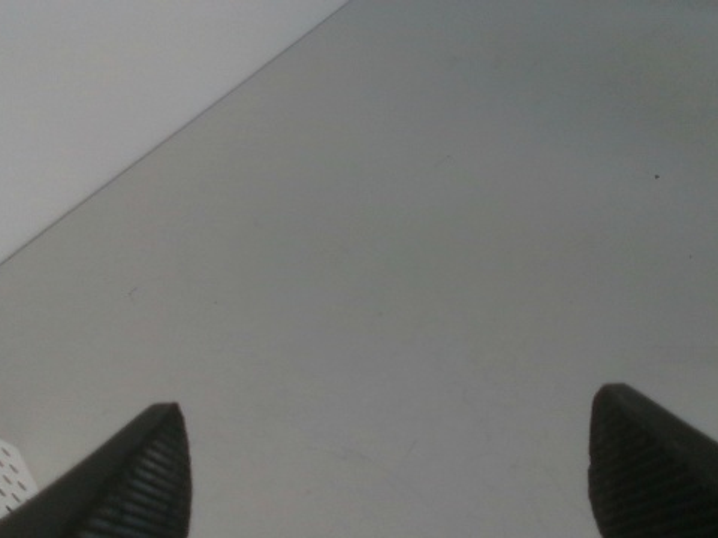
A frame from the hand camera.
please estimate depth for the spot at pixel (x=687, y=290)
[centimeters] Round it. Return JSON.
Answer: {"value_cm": 44}
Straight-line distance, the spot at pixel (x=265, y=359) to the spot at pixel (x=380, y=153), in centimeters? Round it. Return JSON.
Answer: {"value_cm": 20}
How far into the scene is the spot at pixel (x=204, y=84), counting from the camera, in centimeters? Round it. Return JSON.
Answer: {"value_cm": 63}
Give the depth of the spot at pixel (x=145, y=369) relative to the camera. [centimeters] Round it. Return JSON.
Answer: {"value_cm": 52}
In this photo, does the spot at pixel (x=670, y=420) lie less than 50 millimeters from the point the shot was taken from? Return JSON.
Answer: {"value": false}
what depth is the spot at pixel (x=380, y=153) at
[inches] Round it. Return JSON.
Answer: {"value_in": 22}
